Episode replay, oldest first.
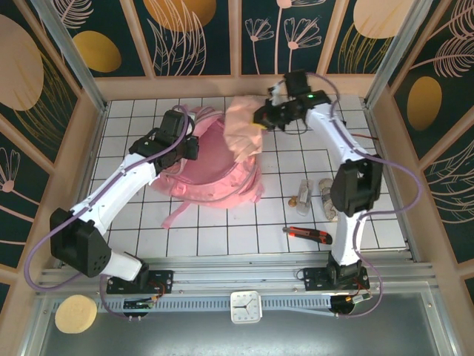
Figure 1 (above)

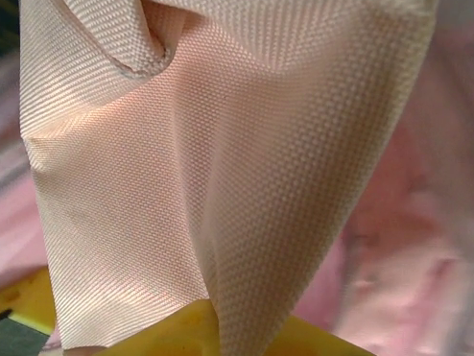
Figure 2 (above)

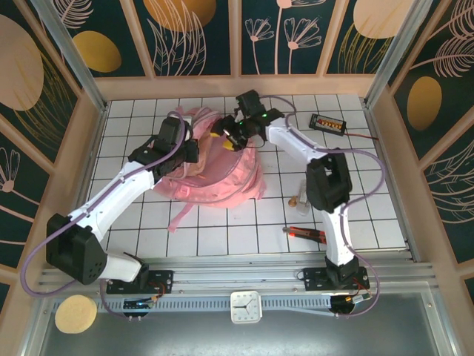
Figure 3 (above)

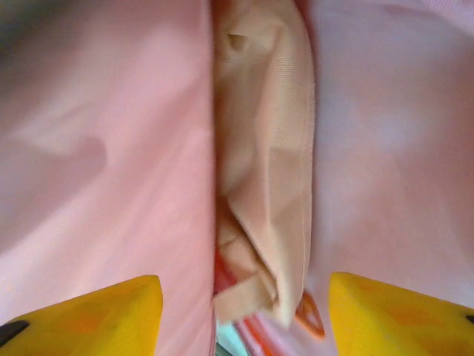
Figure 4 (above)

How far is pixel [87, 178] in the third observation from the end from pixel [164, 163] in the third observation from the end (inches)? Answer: 1.2
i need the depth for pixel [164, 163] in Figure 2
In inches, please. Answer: 4.5
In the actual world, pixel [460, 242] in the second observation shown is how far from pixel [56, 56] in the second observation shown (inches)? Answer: 9.3
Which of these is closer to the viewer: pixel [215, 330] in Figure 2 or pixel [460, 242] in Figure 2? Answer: pixel [215, 330] in Figure 2
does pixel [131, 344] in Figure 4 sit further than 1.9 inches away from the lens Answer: Yes
